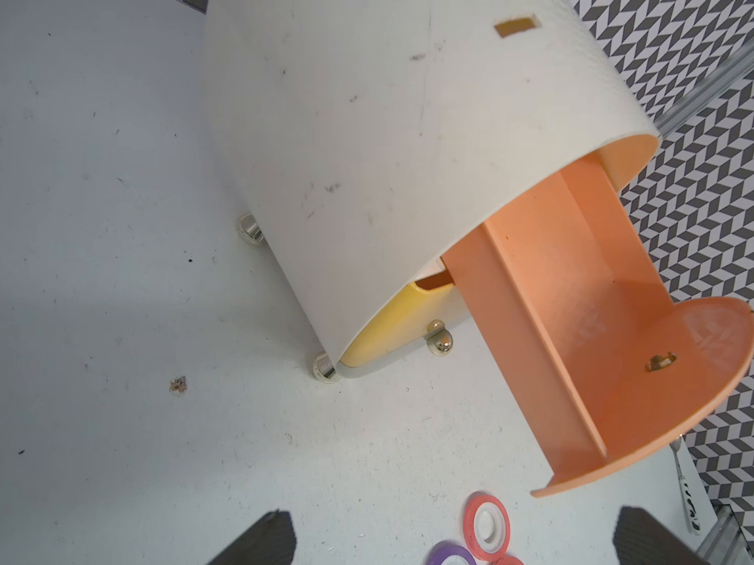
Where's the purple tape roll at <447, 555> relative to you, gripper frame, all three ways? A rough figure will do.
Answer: right by 1 inch, down by 8 inches and forward by 4 inches
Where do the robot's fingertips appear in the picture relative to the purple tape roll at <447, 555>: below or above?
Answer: above
